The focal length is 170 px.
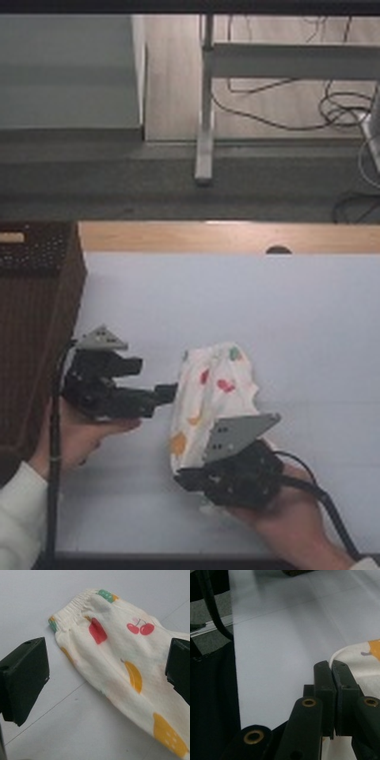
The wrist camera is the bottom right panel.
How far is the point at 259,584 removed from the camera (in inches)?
9.39

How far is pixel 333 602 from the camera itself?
19.1 cm

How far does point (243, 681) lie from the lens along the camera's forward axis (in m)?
0.165

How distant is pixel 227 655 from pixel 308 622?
0.149 metres

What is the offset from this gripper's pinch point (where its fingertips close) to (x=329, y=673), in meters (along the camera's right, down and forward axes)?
(-0.003, -0.004, -0.018)

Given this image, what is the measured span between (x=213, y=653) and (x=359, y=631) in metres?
0.240

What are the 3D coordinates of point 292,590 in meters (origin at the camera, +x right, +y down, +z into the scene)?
(0.010, -0.093, 0.217)

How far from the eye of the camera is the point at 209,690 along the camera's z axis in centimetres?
24.8

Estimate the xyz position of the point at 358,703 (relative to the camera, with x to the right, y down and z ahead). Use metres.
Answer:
(0.030, 0.016, 0.067)

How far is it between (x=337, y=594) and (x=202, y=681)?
21.6cm

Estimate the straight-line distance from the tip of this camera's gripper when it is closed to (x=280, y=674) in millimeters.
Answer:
59

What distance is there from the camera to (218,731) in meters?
0.214

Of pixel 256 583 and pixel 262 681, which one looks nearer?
pixel 262 681

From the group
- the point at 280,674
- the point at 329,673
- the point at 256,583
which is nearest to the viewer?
the point at 329,673

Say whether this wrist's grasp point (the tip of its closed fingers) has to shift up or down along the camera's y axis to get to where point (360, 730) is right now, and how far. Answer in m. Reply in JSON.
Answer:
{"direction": "down", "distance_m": 0.019}

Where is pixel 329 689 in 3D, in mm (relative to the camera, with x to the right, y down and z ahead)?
(20, 11, 76)

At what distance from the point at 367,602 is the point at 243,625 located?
142 millimetres

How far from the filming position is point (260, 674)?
0.542 ft

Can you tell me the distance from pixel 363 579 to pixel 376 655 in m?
0.124

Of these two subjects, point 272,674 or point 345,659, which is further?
point 272,674

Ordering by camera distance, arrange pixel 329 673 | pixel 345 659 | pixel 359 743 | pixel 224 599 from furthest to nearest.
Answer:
pixel 224 599 > pixel 345 659 > pixel 329 673 > pixel 359 743

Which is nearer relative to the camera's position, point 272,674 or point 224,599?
point 272,674

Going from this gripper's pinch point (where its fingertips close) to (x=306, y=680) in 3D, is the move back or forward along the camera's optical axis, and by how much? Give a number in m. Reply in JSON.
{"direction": "forward", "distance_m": 0.041}

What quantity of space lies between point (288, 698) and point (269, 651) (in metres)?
0.054

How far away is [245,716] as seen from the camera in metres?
0.147

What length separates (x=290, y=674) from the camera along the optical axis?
157 mm

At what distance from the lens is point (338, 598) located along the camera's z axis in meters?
0.192
